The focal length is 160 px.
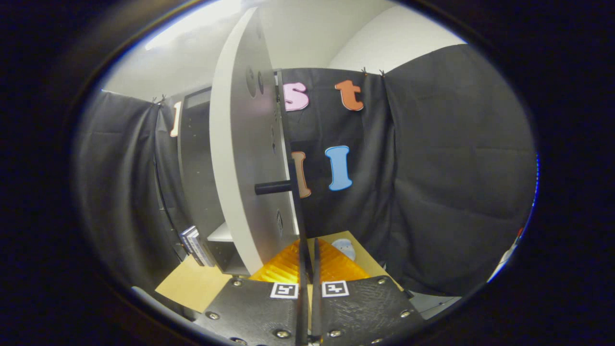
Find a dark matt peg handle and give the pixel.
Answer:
(273,187)

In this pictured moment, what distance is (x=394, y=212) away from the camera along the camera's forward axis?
43.20 inches

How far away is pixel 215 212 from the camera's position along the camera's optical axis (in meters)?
0.58

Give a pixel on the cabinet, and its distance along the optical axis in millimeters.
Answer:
[197,163], 502 millimeters

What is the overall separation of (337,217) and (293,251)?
0.98 m

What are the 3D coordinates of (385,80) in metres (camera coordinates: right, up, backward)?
(0.601, 0.918, -0.920)

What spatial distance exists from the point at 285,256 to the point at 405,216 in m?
1.16

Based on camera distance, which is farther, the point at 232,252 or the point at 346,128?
the point at 346,128

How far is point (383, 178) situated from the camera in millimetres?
1052

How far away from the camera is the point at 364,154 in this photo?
101.1 centimetres

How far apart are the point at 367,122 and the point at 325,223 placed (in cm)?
85.3

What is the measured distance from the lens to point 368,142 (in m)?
1.00

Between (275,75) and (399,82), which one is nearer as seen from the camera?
(275,75)

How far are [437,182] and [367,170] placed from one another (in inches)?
19.13

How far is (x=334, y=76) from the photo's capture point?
891 millimetres

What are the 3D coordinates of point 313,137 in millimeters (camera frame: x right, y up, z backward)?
(15, 291, -931)

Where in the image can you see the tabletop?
[192,284]

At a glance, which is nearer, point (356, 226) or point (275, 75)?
point (275, 75)

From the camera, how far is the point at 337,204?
1.03 meters

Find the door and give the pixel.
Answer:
(240, 158)

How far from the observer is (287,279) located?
0.08 meters
